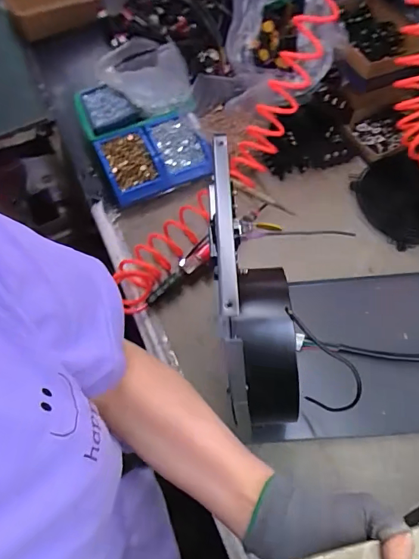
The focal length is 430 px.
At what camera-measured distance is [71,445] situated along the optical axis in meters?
0.29

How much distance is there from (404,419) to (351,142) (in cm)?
56.1

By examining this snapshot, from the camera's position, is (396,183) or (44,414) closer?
(44,414)

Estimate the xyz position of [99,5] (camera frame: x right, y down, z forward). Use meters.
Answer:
(-0.316, -0.792, 1.217)

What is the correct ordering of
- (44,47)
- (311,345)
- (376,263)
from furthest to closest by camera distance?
1. (44,47)
2. (376,263)
3. (311,345)

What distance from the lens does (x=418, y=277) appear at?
743 mm

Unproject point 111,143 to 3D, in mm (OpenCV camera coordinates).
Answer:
(-199, -278, 874)

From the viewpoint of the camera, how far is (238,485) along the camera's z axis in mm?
356

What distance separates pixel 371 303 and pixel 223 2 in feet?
2.64

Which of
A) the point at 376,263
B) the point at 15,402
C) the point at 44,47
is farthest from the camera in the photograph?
the point at 44,47

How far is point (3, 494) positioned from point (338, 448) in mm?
507

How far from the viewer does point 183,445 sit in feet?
1.24

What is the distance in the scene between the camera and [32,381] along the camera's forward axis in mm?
277

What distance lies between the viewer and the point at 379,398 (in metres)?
0.66

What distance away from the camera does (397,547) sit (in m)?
0.29

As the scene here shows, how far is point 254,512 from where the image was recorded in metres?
0.34

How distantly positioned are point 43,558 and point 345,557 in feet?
0.60

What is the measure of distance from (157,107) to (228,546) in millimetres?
799

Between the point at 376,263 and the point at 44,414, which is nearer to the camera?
the point at 44,414

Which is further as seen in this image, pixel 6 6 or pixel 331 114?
pixel 6 6

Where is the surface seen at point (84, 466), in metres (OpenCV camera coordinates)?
(-0.084, 0.126, 0.299)

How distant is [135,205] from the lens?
878mm

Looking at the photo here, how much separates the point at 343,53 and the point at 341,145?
192 mm
